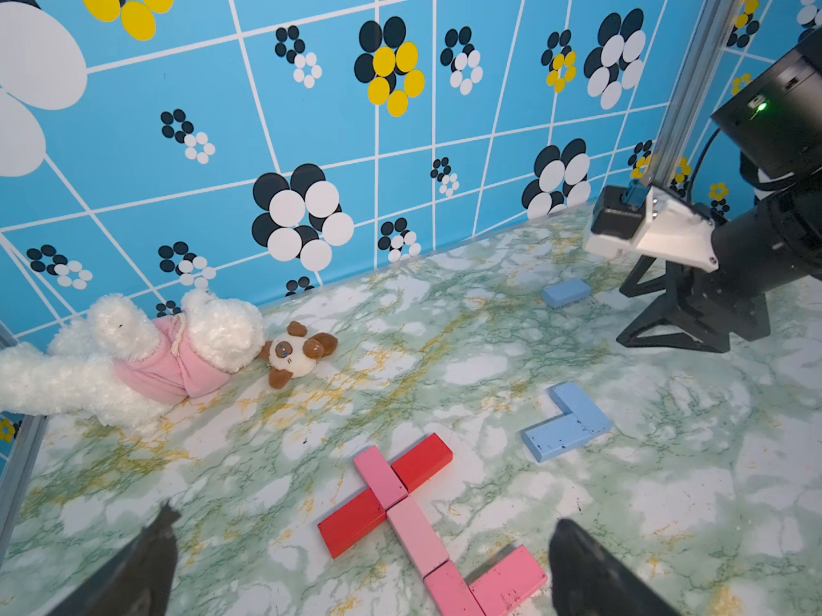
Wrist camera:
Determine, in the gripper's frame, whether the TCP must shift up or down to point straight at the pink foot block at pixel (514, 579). down
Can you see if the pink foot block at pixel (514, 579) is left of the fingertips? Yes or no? No
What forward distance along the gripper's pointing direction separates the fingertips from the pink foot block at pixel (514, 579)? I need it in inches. 5
